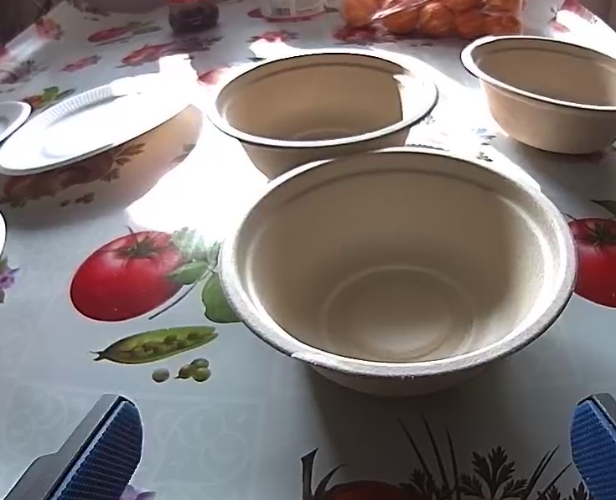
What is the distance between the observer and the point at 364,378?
6.02 inches

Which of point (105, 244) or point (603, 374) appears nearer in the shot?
point (603, 374)

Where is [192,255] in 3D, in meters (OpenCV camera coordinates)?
(-0.061, 0.003, 0.265)

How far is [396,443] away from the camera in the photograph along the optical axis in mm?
172

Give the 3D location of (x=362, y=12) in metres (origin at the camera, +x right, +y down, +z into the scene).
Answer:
(0.055, -0.257, 0.515)

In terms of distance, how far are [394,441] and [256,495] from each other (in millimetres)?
52

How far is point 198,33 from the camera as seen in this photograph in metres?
0.590

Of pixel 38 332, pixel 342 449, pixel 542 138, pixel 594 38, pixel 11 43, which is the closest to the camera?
pixel 342 449

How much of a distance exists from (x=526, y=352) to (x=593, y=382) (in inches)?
1.22

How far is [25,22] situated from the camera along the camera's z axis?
80.4 centimetres

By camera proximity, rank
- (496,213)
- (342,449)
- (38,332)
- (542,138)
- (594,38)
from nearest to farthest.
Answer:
(342,449) → (496,213) → (38,332) → (542,138) → (594,38)

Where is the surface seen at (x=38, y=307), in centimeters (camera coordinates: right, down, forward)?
(-14.4, 3.0, 24.7)

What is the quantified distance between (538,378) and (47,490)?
0.571ft

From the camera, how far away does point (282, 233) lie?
219 millimetres

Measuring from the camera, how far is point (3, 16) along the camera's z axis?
76.0 centimetres

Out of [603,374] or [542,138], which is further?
[542,138]

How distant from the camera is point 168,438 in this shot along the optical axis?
0.184 m

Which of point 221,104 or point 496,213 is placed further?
point 221,104

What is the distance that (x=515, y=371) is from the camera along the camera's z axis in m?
0.187

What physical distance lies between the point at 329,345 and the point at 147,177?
0.629 ft

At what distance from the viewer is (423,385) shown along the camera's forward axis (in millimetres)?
146

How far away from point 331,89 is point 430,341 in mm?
198

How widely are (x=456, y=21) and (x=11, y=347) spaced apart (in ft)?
1.578
